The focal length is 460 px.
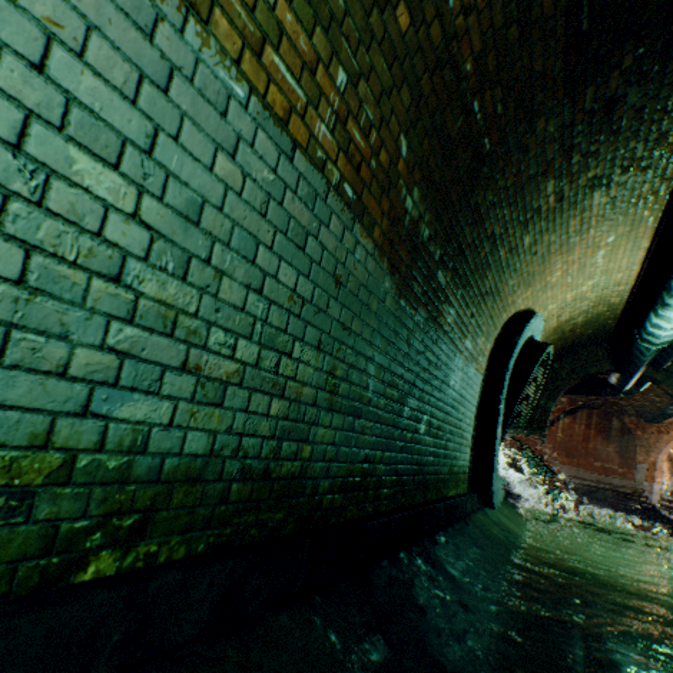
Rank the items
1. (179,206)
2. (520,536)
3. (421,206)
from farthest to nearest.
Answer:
1. (520,536)
2. (421,206)
3. (179,206)

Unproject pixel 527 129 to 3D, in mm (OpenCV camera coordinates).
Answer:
(1593, -1711, 4152)

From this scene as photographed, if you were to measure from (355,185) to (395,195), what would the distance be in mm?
544

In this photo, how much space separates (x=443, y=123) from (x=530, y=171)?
1.86 meters

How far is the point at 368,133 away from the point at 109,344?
180 centimetres

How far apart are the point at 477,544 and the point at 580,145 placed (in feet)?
13.7

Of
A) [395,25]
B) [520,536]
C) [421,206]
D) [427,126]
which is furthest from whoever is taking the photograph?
[520,536]

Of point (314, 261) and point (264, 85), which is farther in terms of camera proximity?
point (314, 261)

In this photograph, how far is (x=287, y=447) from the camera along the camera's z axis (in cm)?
209

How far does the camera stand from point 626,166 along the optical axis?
5424 mm

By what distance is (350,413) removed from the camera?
2.69 metres

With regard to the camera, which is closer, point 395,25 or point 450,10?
point 395,25

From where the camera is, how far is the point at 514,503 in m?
10.2

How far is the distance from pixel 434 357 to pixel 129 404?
3.27m

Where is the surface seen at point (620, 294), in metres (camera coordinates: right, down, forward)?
(5.40, -0.75, 9.19)

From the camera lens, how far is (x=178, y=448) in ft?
4.86

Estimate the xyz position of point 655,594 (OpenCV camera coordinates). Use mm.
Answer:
(3955, 3240, 5615)

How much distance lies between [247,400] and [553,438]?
91.1ft

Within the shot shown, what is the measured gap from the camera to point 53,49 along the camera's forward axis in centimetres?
107

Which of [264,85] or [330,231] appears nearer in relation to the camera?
[264,85]

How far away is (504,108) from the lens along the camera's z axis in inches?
147

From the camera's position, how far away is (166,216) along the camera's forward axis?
1.38 metres

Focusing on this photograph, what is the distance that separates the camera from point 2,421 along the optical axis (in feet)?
3.25
